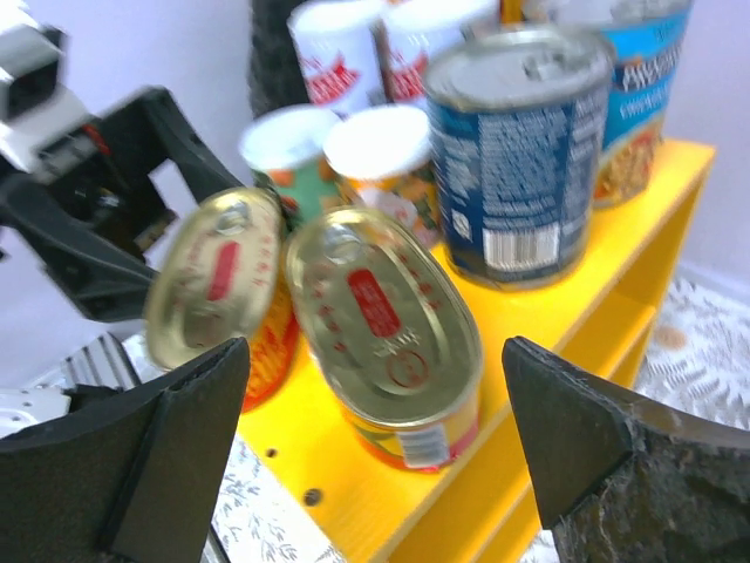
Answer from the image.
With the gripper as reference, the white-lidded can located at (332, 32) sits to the left.
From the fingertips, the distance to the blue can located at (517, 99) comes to 12 centimeters.
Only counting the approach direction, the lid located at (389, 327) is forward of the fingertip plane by 4 centimeters.
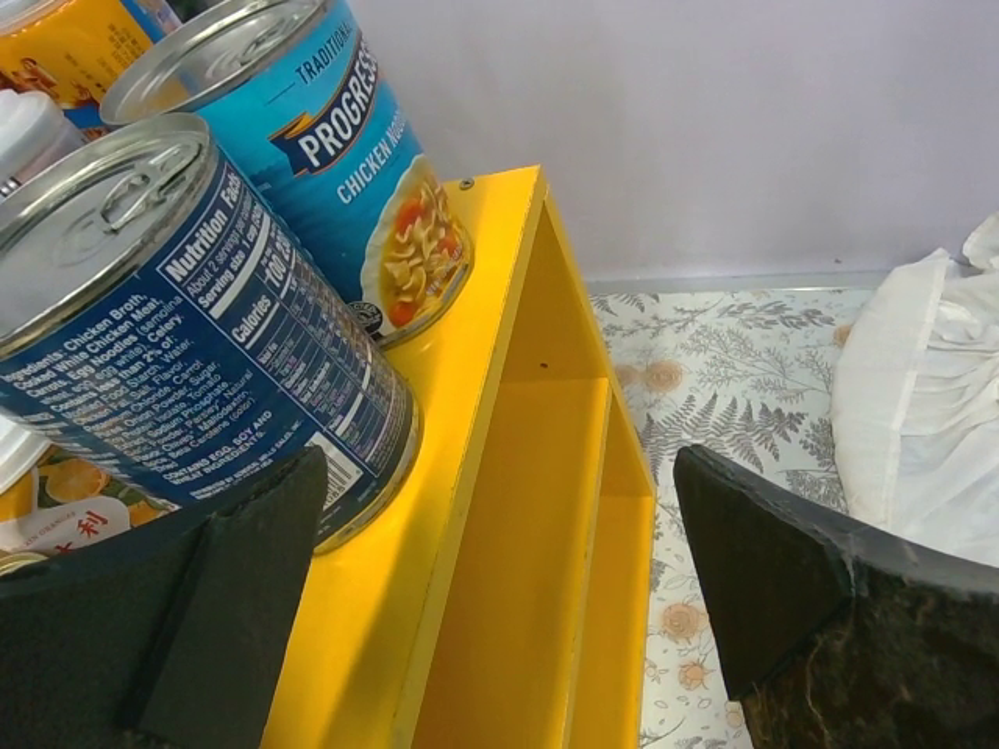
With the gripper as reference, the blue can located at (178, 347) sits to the left.
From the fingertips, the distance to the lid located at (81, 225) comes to 12 centimeters.
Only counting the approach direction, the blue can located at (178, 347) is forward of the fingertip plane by 1 centimeter.
